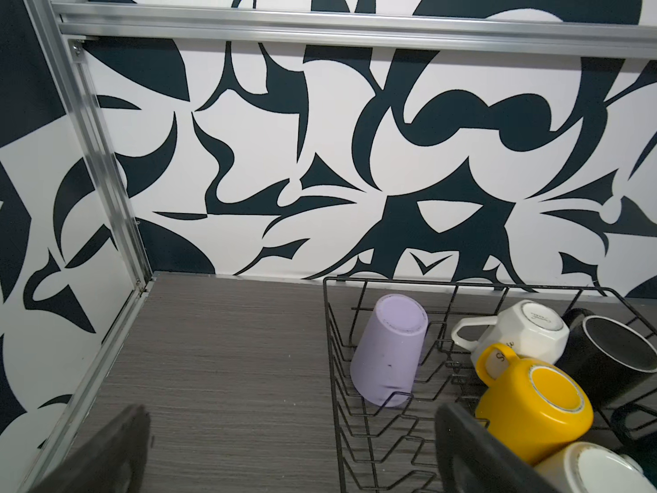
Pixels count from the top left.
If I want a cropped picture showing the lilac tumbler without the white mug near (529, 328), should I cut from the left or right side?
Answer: Right
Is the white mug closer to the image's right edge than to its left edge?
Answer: Yes
